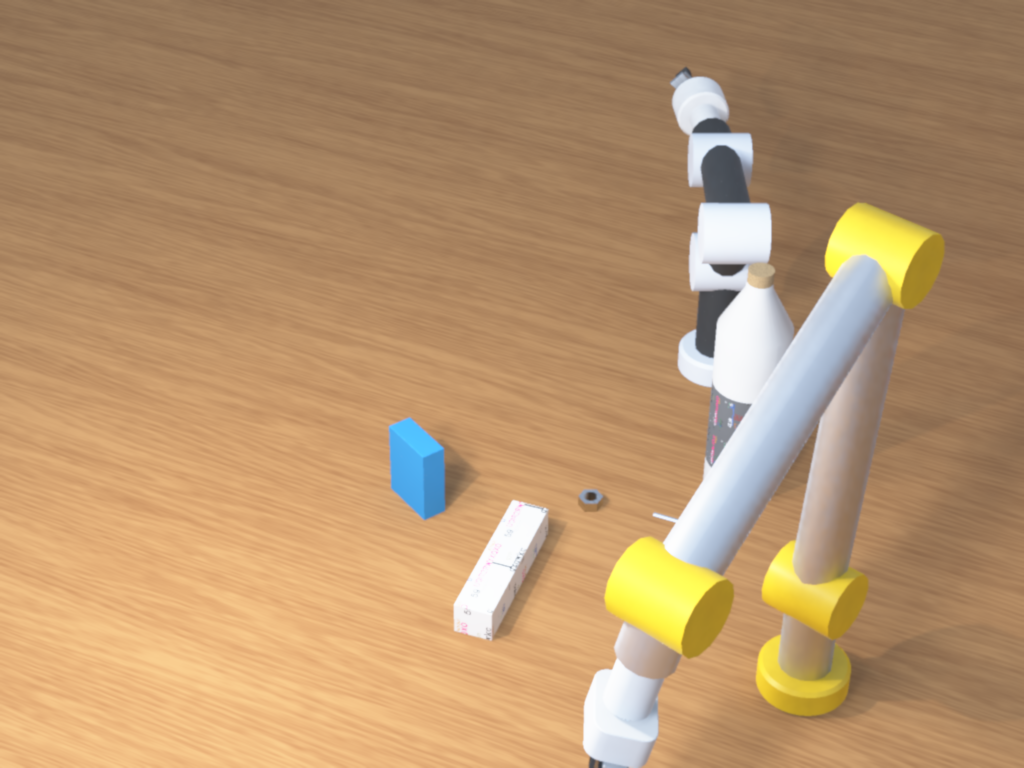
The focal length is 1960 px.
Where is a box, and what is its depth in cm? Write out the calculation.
Pixel: (417, 468)
Edge pixels: (415, 423), (418, 514)
Span in pixels = sqrt((418 - 415)**2 + (514 - 423)**2) = 91 px
True span ~ 11.0 cm
Distance from the camera = focal length * true span / span in pixels = 1960 * 11.0 / 91 = 236.9 cm
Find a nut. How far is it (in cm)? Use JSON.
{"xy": [591, 504], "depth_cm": 233.8}
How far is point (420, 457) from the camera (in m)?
2.276
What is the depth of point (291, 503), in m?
2.351
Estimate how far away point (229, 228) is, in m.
2.837
